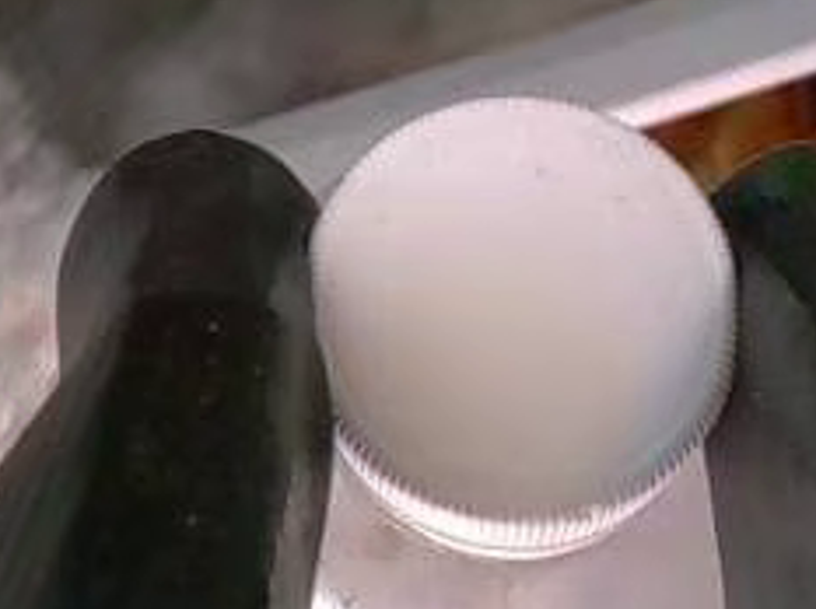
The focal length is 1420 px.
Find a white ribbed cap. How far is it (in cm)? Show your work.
Location: (516, 257)
Edge pixels: (523, 99), (523, 554)
Span in the image = 554 - 99 = 455 px
True span ~ 2.9 cm
Depth = focal length * true span / span in the image = 1420 * 2.9 / 455 = 9.1 cm
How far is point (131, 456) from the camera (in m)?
0.064
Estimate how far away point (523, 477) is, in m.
0.085
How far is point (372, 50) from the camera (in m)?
0.362
